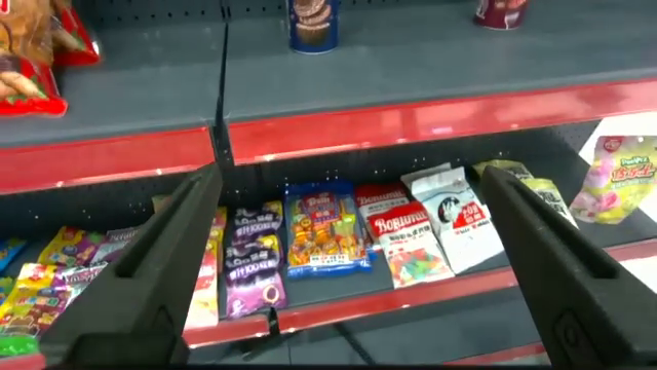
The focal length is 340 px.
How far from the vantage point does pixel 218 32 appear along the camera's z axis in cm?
49.8

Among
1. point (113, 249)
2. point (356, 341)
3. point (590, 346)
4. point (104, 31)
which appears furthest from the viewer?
point (356, 341)

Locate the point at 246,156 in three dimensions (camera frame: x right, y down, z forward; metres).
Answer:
(-0.080, -0.036, 0.334)

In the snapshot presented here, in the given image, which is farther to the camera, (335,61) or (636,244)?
(636,244)

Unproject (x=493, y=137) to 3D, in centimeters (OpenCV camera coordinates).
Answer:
(40.9, -13.9, 82.2)

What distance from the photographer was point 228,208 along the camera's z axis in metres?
0.784

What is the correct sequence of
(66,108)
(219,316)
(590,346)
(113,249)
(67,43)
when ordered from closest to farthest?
(590,346) → (66,108) → (67,43) → (219,316) → (113,249)

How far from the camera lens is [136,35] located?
499 millimetres

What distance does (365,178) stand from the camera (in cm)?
82.7

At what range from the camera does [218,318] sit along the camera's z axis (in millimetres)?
602

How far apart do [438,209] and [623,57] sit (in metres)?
0.389

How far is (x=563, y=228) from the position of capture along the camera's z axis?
90 millimetres

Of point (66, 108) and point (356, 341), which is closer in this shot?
point (66, 108)

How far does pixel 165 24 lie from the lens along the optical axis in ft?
1.725

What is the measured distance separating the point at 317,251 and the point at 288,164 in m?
0.213

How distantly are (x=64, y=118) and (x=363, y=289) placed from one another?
51.8 centimetres

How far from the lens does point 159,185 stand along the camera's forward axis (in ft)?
2.468

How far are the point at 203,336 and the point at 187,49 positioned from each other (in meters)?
0.476

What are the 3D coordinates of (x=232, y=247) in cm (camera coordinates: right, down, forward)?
(-19.5, 11.1, 69.4)

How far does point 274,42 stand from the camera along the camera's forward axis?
0.463 m

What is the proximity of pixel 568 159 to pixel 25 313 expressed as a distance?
1.263 meters

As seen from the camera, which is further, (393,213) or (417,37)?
(393,213)

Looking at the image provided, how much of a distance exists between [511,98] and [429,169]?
1.439ft
